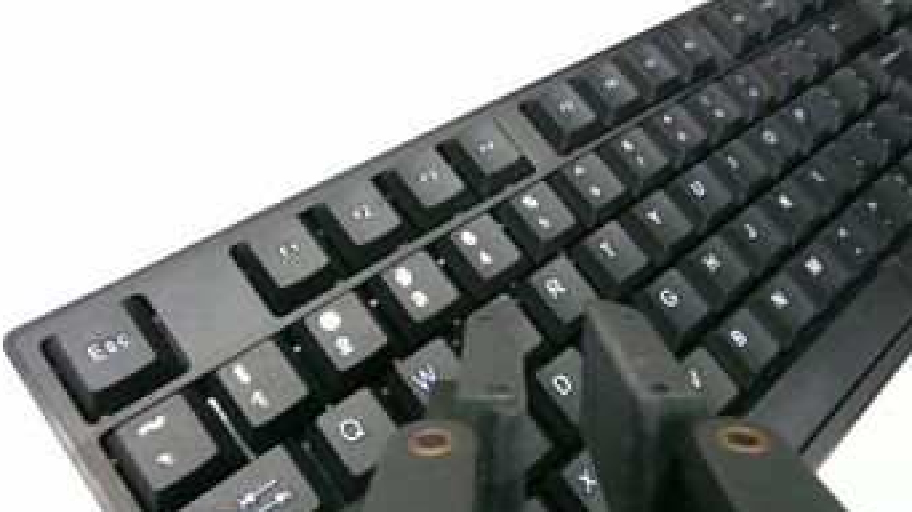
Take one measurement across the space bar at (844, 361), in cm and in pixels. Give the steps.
Physical span: about 1.5 cm
Edges: (819, 338), (860, 376)
Span in the image = sqrt((860 - 819)^2 + (376 - 338)^2) = 56 px
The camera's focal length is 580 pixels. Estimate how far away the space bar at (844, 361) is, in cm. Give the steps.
Distance from the camera = focal length * physical span / span in the image = 580 * 1.5 / 56 = 15.5 cm
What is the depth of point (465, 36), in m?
0.20
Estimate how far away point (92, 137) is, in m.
0.15
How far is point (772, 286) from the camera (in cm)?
15.6
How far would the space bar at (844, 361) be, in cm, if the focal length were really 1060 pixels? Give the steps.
Distance from the camera = focal length * physical span / span in the image = 1060 * 1.5 / 56 = 28.4 cm
